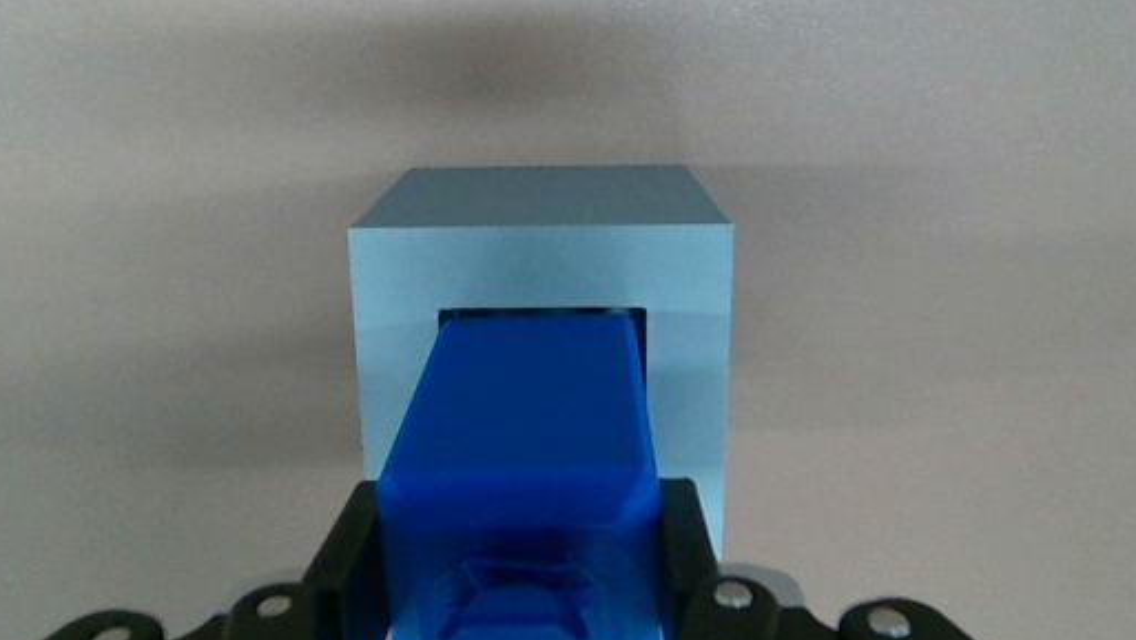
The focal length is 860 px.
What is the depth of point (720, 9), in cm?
26.4
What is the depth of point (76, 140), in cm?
26.9
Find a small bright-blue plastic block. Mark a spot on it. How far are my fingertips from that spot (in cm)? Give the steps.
Where the fingertips would meet: pixel (532, 500), depth ≈ 15.5 cm
Small bright-blue plastic block: pixel (519, 483), depth ≈ 13.4 cm
Forward = object depth − fingertip depth = 13.4 − 15.5 = -2.1 cm
Right of the fingertips ≈ -0.1 cm
Down from the fingertips ≈ -1.0 cm
Distance = √(forward² + right² + down²) = √((-2.1)² + (-0.1)² + (-1.0)²) = 2.3 cm
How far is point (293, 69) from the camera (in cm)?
26.6
